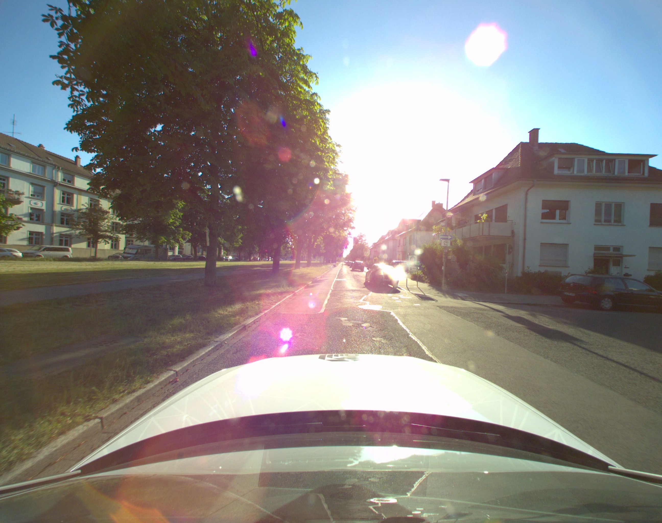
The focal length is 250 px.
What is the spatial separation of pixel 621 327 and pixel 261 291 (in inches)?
452

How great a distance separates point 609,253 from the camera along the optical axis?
49.5 feet

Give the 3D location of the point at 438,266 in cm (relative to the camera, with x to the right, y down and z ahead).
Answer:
(938, 59, 2248)

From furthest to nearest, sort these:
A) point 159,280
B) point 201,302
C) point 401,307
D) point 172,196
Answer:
point 159,280, point 401,307, point 201,302, point 172,196

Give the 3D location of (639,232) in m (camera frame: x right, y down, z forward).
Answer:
(19.22, -1.72, 15.67)

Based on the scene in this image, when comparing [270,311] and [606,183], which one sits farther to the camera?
[606,183]

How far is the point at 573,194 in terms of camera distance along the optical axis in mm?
15826

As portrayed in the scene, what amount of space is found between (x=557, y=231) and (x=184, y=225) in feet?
161

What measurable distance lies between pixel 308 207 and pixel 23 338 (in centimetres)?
1614

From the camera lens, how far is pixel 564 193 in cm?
1583

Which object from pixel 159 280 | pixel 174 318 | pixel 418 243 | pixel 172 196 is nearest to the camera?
pixel 174 318

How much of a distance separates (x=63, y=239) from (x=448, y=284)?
54.5 metres

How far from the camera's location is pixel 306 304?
29.2ft

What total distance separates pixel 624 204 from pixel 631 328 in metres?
14.8

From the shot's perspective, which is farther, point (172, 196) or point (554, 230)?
point (554, 230)

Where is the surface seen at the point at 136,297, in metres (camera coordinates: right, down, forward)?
(-5.93, 1.09, 7.38)

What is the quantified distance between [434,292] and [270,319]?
1039 centimetres

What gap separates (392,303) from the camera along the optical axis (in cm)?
900

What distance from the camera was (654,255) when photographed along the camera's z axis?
620 inches

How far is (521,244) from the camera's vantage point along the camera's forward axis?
1592 cm

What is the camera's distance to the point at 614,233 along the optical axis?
51.7ft

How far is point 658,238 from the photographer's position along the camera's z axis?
617 inches

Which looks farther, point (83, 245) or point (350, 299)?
point (83, 245)
